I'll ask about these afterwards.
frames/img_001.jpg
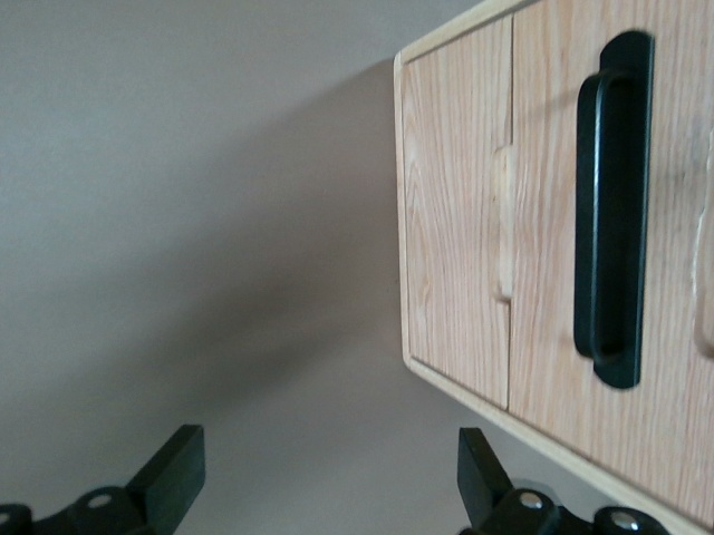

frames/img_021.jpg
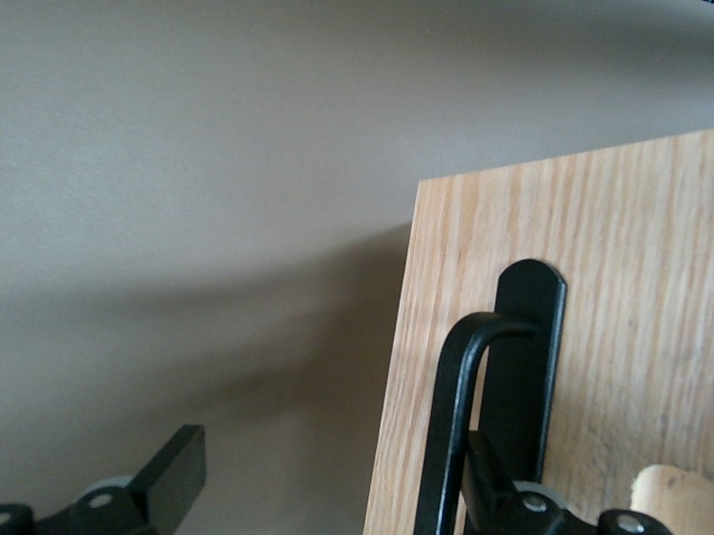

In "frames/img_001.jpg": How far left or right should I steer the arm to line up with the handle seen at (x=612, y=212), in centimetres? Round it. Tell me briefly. 16cm right or so.
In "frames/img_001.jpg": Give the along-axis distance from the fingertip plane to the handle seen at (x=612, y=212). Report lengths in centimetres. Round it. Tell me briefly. 10cm from the fingertips.
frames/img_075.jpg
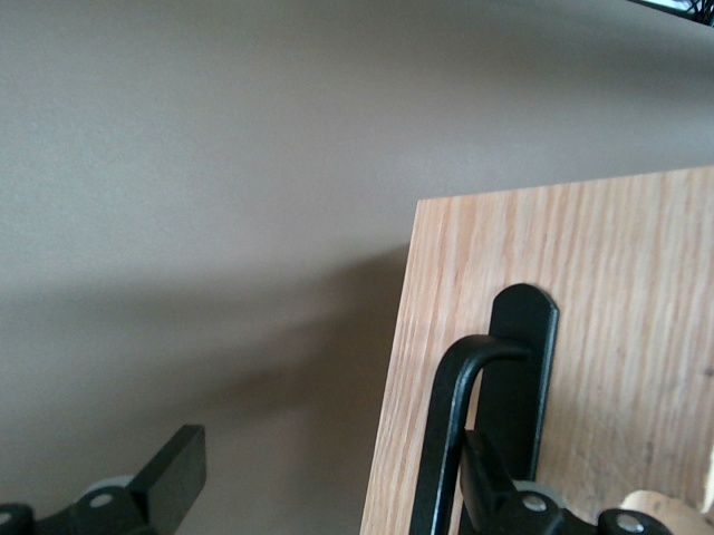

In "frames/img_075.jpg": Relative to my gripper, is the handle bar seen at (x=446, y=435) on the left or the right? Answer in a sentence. Pretty sure it's right.
